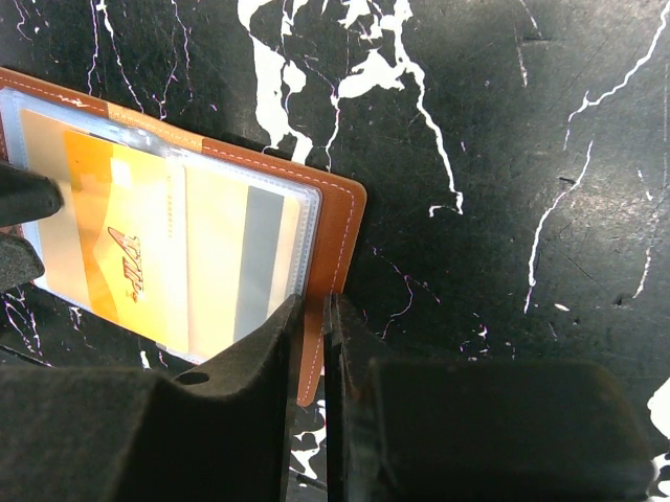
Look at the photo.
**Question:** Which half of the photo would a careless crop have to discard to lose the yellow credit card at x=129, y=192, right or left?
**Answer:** Left

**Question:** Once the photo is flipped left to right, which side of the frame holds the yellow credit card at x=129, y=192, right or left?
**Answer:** Right

